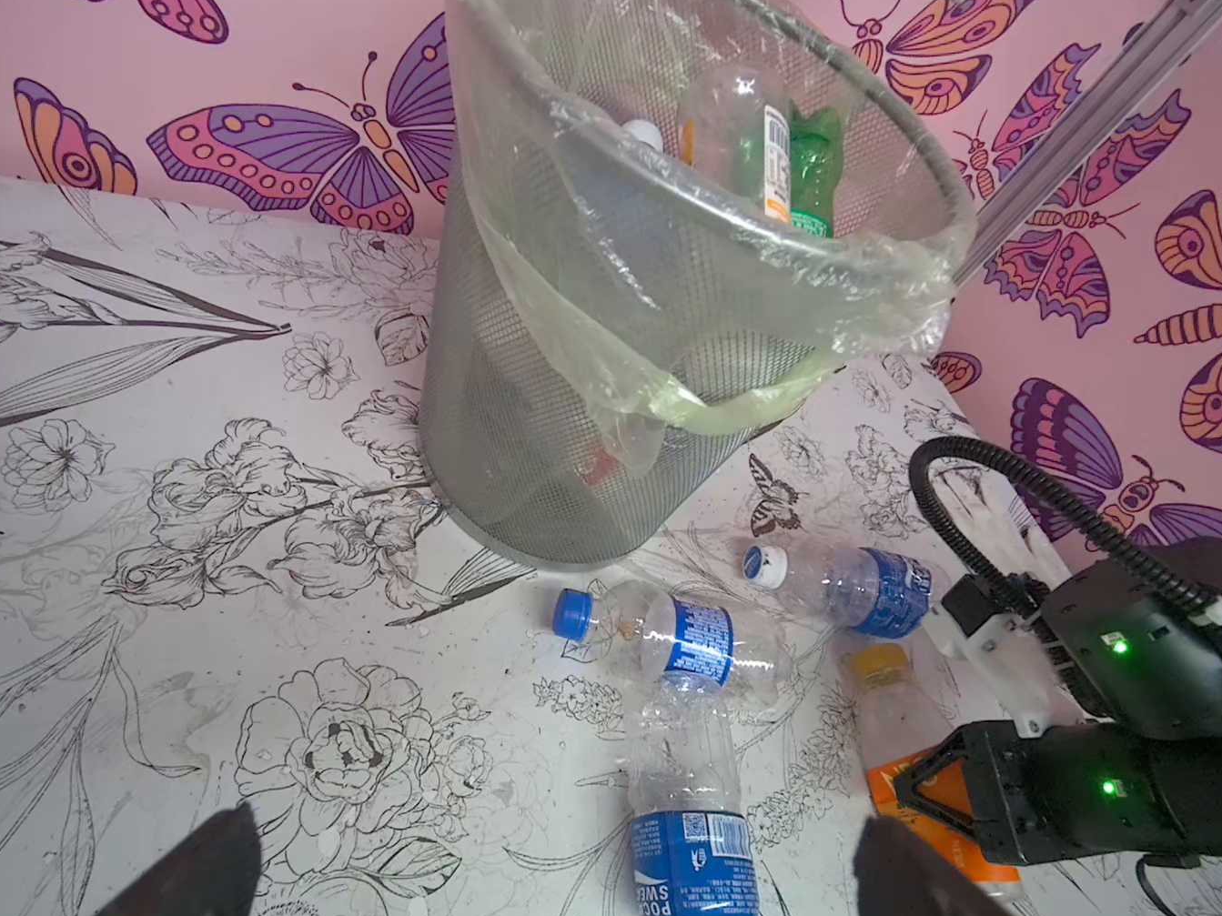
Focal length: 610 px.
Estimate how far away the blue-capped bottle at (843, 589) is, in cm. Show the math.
Physical span ≈ 5.9 cm
Endpoints: (835, 623), (854, 546)
Span in pixels = √((854 − 835)² + (623 − 546)²) = 79 px
Depth = focal length × physical span ÷ span in pixels = 610 × 5.9 ÷ 79 = 45.6 cm
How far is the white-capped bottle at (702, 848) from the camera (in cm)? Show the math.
Physical span ≈ 6.5 cm
Endpoints: (631, 859), (749, 842)
Span in pixels = √((749 − 631)² + (859 − 842)²) = 119 px
Depth = focal length × physical span ÷ span in pixels = 610 × 6.5 ÷ 119 = 33.3 cm
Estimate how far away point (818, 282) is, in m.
0.219
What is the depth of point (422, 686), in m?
0.382
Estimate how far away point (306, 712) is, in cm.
35.4
